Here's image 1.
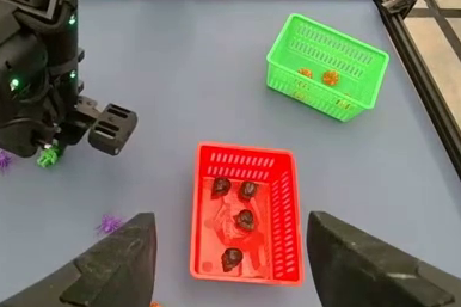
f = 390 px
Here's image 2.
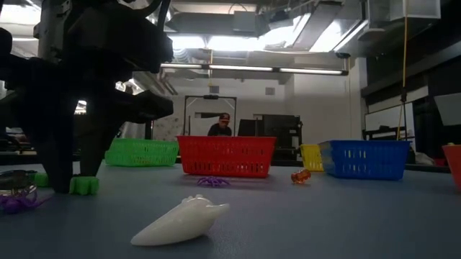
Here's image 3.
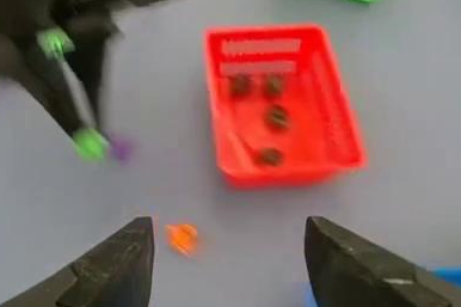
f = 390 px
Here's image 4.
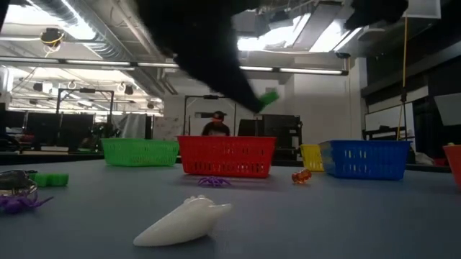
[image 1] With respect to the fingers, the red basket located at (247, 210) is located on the right.
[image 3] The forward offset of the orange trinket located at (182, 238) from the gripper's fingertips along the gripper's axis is 186 mm.
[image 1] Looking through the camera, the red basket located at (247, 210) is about 458 mm away.
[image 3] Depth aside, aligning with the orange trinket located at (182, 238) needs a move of 20 mm to the left and 109 mm down.
